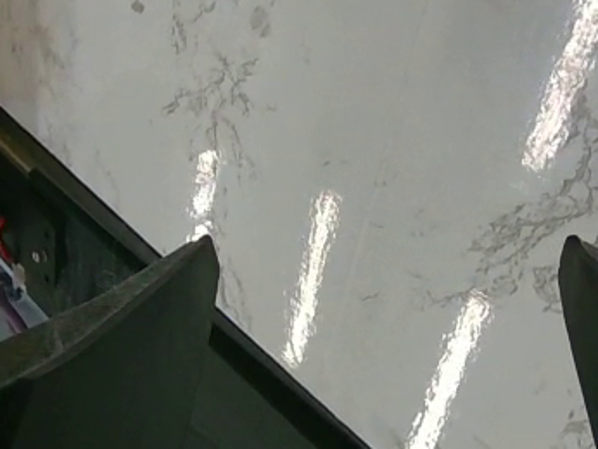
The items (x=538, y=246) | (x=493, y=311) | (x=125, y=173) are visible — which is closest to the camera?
(x=538, y=246)

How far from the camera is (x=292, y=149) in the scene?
303 millimetres

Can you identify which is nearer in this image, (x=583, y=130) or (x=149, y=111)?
(x=583, y=130)

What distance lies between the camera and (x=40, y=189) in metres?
0.498

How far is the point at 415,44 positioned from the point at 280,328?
0.173m

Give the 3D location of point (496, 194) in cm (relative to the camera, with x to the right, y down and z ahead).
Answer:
(7.0, -1.1, 23.4)

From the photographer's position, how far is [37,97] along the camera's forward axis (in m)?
0.466

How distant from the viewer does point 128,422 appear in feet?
0.355

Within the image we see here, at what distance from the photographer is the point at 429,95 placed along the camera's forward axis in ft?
0.788

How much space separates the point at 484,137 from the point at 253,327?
187mm

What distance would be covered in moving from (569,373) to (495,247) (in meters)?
0.052

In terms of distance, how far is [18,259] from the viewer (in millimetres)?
549

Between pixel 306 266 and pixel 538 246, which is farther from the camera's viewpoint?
pixel 306 266

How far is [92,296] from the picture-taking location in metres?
0.488

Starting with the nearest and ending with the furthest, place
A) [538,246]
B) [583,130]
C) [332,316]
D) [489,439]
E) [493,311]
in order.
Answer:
[583,130] → [538,246] → [493,311] → [489,439] → [332,316]

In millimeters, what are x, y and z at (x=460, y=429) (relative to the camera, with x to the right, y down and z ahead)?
(68, 86, 284)

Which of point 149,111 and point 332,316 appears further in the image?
point 149,111

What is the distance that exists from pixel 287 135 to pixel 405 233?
0.235 ft

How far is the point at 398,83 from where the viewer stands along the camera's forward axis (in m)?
0.249

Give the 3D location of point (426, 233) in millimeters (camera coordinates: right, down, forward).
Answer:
(50, 4, 263)

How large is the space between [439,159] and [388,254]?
53mm

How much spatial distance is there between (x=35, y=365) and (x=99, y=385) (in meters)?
0.011

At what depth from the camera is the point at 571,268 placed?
0.134 meters
